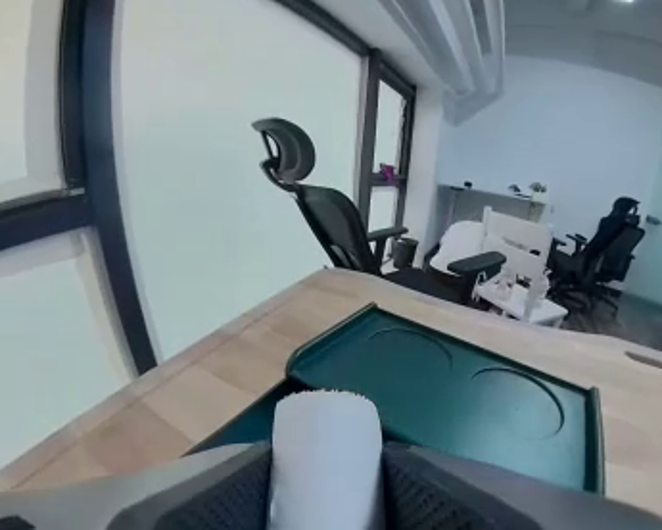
closer to camera (the spot at (563, 173) vs the upright white cloth-like cylinder located at (325, 492)) = upright white cloth-like cylinder located at (325, 492)
depth to the spot at (114, 248) (cm) = 67
range offset the spot at (434, 64) behind the spot at (181, 409) (cm) = 164
